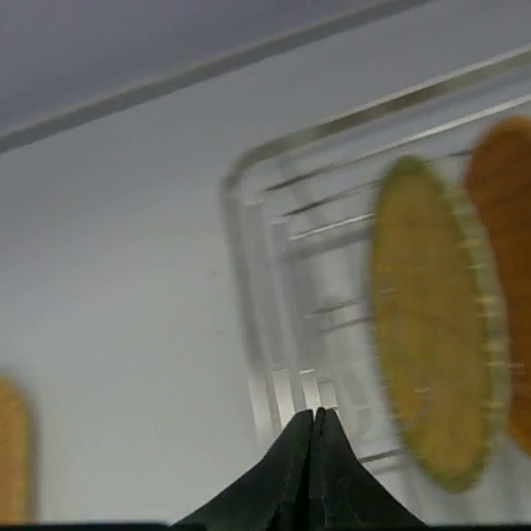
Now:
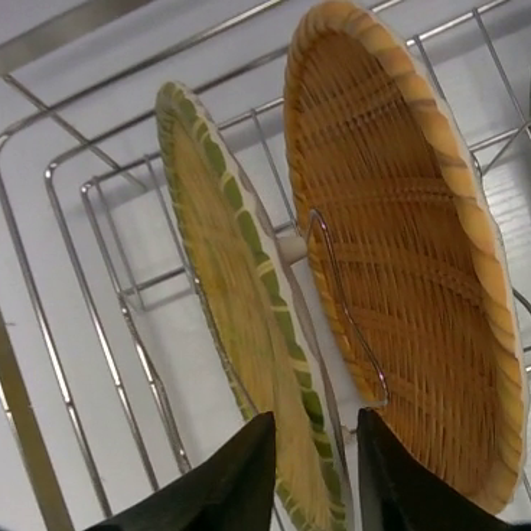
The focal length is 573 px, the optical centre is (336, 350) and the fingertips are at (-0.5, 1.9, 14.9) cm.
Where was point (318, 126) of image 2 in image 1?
[481, 197]
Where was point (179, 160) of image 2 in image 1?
[386, 216]
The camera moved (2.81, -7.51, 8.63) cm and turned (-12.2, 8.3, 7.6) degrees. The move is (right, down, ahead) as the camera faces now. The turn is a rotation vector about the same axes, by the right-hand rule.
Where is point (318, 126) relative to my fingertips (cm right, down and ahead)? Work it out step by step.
Match in image 1: (481, 197)
Lens distortion: small
With the camera's turn undone = (481, 197) rotated by (12.2, -8.3, -7.6) degrees = (373, 48)
Parallax in y = 48 - 126 = -78 px
Pixels from centre = 48 - 350 = -302 px
Depth = (focal length * move down - pixels from centre * move ahead) / parallax = (573 * (-7.51) - (-302) * 8.63) / (-78) = (-4303.23 - (-2606.26)) / (-78) = -1696.97 / (-78) = 21.8 cm
Right of the camera = (x - centre x) * depth / focal length = (318 - 336) * 21.8 / 573 = -0.7 cm
Down from the camera = (y - centre y) * depth / focal length = (126 - 350) * 21.8 / 573 = -8.5 cm
Offset = (right, down, depth) - fingertips = (-0.7, -8.5, 21.8) - (-0.5, 1.9, 14.9) = (-0.2, -10.4, 6.9) cm
Between the fingers? no
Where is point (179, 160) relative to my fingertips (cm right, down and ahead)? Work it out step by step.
Match in image 1: (386, 216)
Lens distortion: small
With the camera's turn undone = (386, 216) rotated by (12.2, -8.3, -7.6) degrees = (275, 78)
Parallax in x = 275 - 179 = 96 px
Pixels from centre = 275 - 336 = -61 px
Depth = (focal length * move right - pixels from centre * move ahead) / parallax = (573 * 2.81 - (-61) * 8.63) / 96 = (1610.13 - (-526.43)) / 96 = 2136.56 / 96 = 22.3 cm
Right of the camera = (x - centre x) * depth / focal length = (179 - 336) * 22.3 / 573 = -6.1 cm
Down from the camera = (y - centre y) * depth / focal length = (160 - 350) * 22.3 / 573 = -7.4 cm
Offset = (right, down, depth) - fingertips = (-6.1, -7.4, 22.3) - (-0.5, 1.9, 14.9) = (-5.6, -9.3, 7.4) cm
Between the fingers? no
